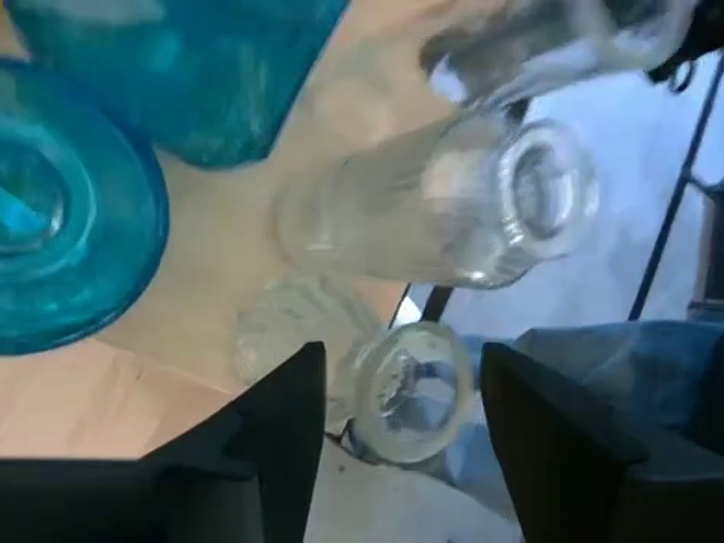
the spot at pixel 89,148 z-depth: 11 cm
lens-to-spot at pixel 685,128 distance: 216 cm
larger camera distance the spot at pixel 545,454 or the spot at pixel 634,311: the spot at pixel 634,311
closer: the spot at pixel 634,236 or the spot at pixel 530,442: the spot at pixel 530,442
the spot at pixel 49,513 depth from viewpoint: 4 cm
Distance (the spot at pixel 634,311, the spot at pixel 545,454): 224 cm
est. distance the spot at pixel 685,128 to the spot at pixel 634,236: 61 cm
